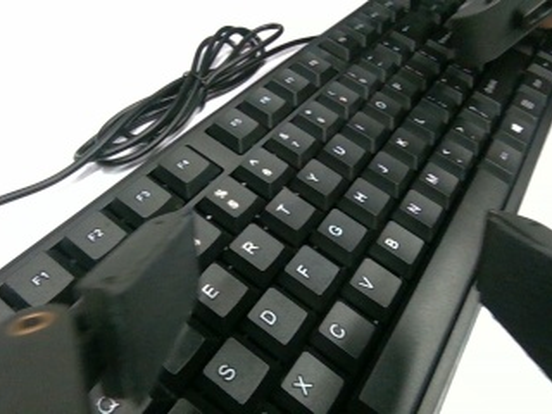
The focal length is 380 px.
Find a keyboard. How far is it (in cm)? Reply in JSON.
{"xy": [342, 175], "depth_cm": 15.2}
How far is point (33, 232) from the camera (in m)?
0.137
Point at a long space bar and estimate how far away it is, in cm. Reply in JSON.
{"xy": [397, 382], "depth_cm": 10.9}
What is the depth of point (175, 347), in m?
0.103
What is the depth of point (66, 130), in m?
0.166
